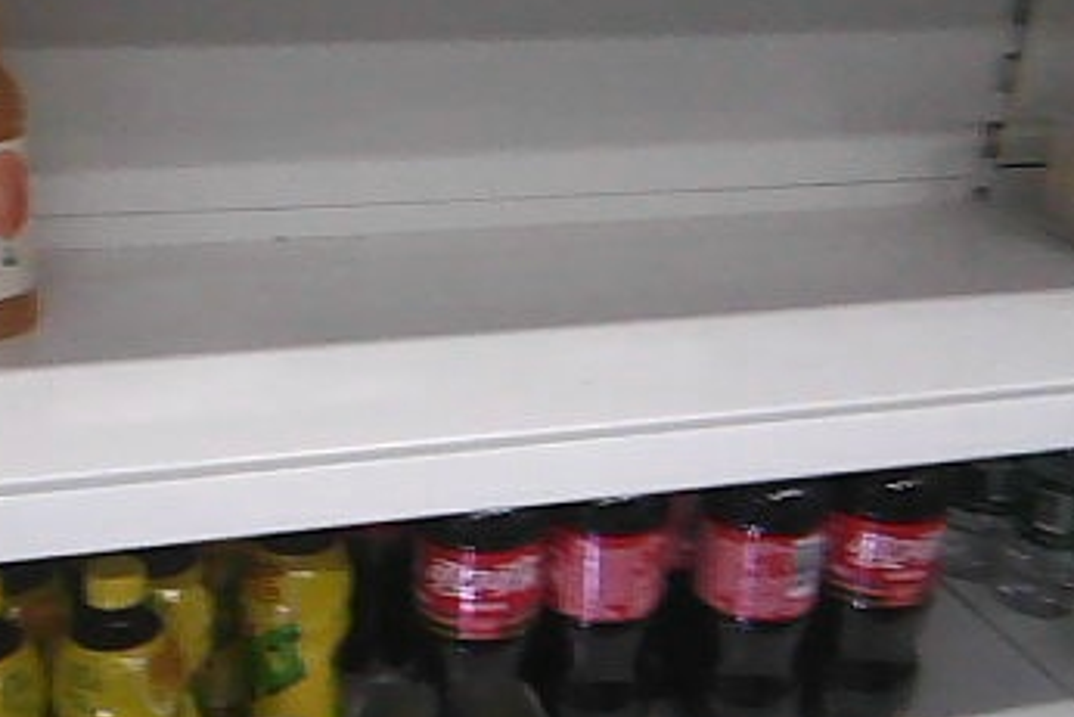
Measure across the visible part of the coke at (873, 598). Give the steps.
Physical span ≈ 6.6 cm
Endpoints: (825, 588), (926, 609)
Span in pixels = √((926 - 825)² + (609 - 588)²) = 103 px
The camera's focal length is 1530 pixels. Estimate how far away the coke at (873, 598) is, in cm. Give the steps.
Depth = focal length × physical span / span in pixels = 1530 × 6.6 / 103 = 98.0 cm
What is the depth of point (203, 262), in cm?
93.7
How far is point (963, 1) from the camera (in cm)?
106.5
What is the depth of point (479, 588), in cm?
89.9
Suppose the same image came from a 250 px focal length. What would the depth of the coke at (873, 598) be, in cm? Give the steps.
Depth = focal length × physical span / span in pixels = 250 × 6.6 / 103 = 16.0 cm
